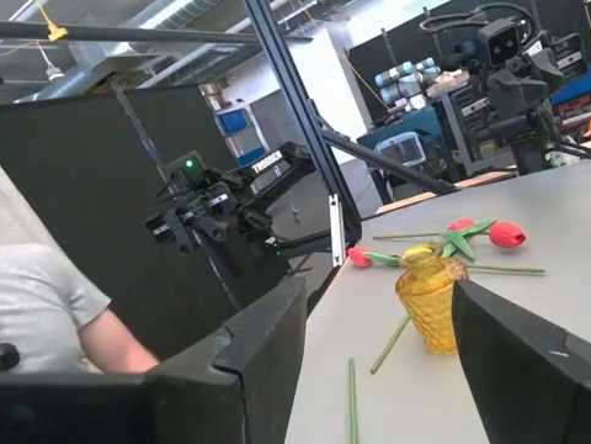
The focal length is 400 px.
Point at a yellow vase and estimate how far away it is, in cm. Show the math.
Location: (424, 285)
Endpoints: (423, 337), (437, 243)
Size in the image = sqrt((437 - 423)**2 + (337 - 243)**2) = 95 px
Actual size ~ 9.2 cm
Distance from the camera = focal length * actual size / size in the image = 400 * 9.2 / 95 = 38.7 cm
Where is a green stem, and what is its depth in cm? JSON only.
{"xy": [399, 331], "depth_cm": 45.4}
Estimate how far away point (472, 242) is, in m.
0.580
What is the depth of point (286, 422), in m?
0.083
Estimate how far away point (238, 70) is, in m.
4.147
